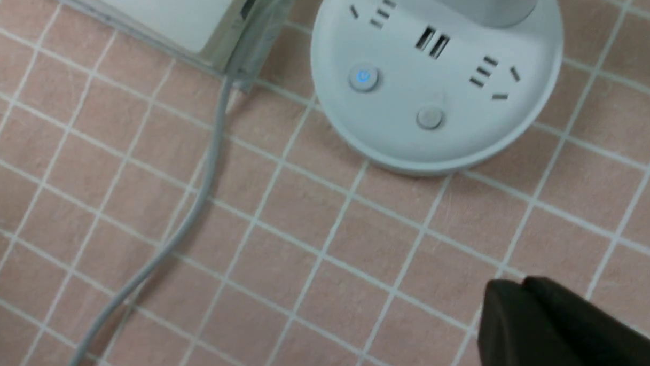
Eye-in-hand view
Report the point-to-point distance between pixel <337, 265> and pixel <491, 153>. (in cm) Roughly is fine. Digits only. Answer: 11
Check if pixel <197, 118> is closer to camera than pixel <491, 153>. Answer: No.
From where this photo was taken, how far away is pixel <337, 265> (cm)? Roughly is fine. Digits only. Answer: 29
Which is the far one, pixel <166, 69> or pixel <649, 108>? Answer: pixel <166, 69>
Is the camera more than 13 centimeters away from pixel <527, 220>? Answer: Yes.
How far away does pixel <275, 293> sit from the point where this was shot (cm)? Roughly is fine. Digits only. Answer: 30
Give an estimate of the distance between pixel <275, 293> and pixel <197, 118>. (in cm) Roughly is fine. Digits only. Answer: 12
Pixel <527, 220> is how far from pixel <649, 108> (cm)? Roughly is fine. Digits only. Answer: 9
